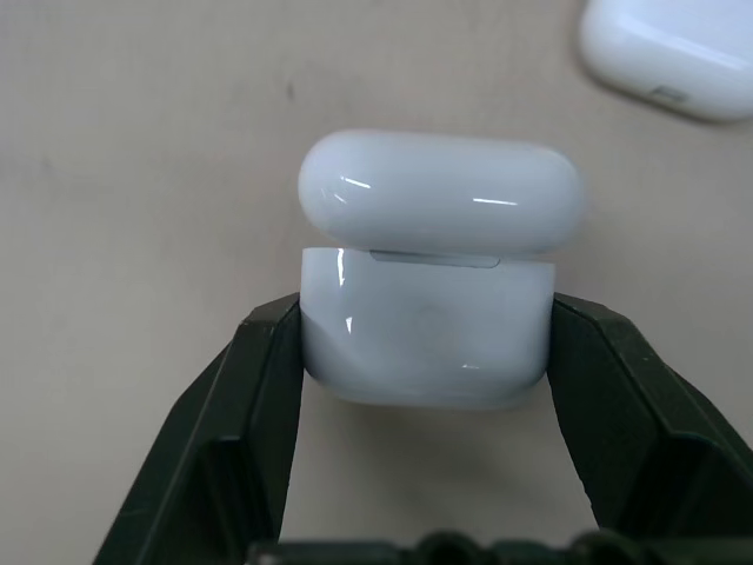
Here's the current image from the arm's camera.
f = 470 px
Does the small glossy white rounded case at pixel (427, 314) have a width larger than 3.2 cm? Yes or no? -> yes
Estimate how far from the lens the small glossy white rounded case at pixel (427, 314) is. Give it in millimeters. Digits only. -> 84
